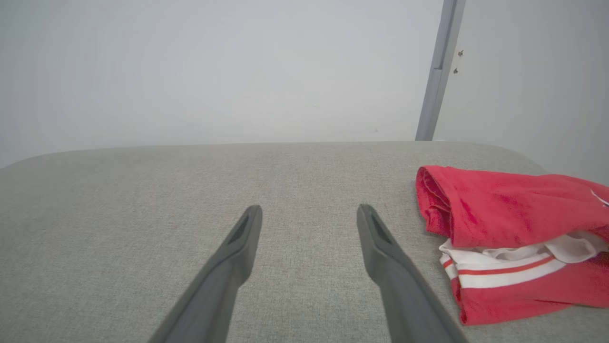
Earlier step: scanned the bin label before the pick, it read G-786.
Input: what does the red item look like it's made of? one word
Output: fabric
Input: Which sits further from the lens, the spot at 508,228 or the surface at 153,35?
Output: the surface at 153,35
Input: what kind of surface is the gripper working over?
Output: a plain grey, fabric-like surface
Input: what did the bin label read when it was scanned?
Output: G-786
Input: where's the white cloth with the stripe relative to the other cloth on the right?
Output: It's sandwiched between layers of the red cloth.
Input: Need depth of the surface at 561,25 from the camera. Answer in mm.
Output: 513 mm
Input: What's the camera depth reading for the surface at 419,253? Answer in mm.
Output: 219 mm
